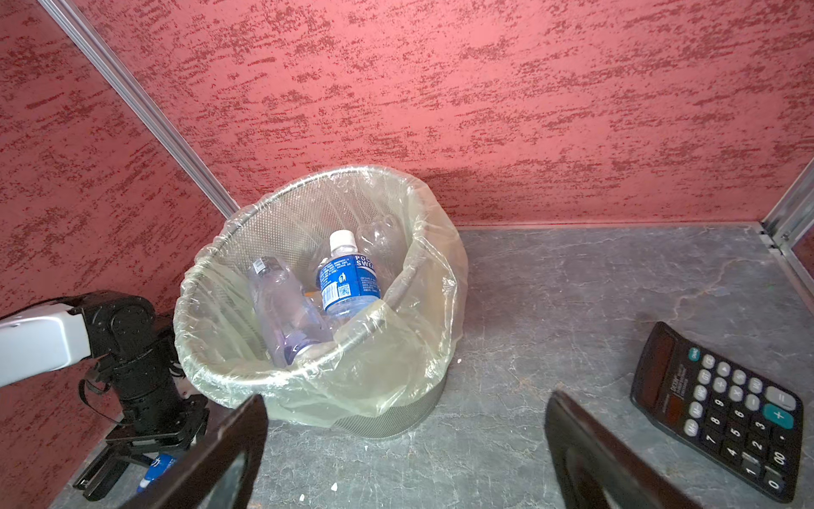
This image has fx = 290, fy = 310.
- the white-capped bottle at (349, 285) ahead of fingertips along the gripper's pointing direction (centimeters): 18.8
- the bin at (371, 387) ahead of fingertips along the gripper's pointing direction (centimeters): 8.8
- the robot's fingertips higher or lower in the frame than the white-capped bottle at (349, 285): lower
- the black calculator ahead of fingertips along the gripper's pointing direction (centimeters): 16.4
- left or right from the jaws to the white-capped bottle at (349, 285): left
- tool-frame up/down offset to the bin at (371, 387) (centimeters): 9.7 down
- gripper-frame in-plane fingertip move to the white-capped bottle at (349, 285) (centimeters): 5.7 left, then 7.6 down
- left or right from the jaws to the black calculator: right
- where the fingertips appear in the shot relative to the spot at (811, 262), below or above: below
